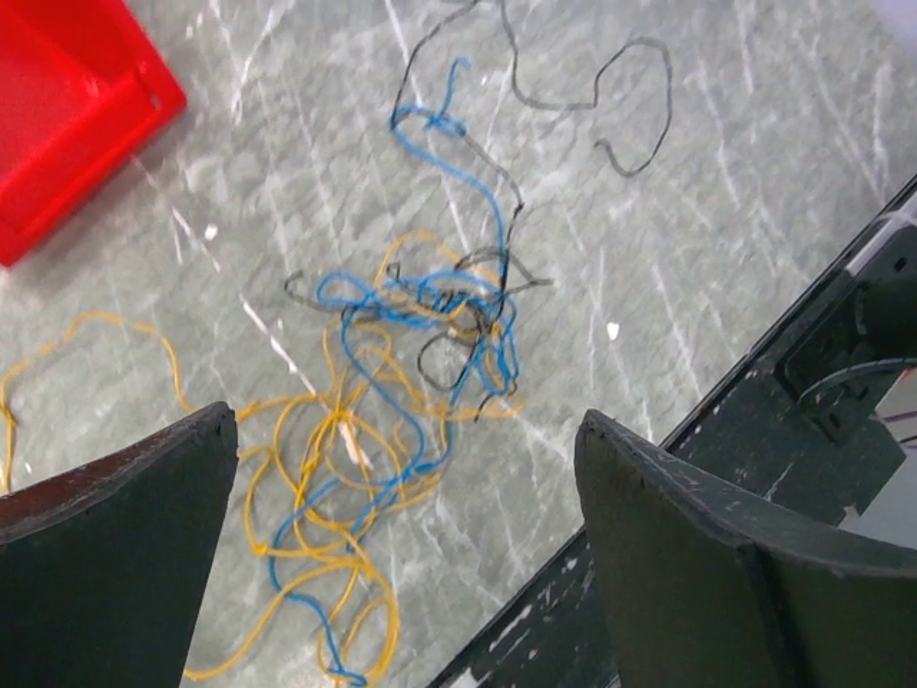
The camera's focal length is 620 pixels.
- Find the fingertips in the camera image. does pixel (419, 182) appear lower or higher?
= higher
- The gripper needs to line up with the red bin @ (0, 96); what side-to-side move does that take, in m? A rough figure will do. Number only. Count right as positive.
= -0.21
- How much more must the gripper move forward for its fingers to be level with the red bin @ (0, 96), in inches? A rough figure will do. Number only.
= 8
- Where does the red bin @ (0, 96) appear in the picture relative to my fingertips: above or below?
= above
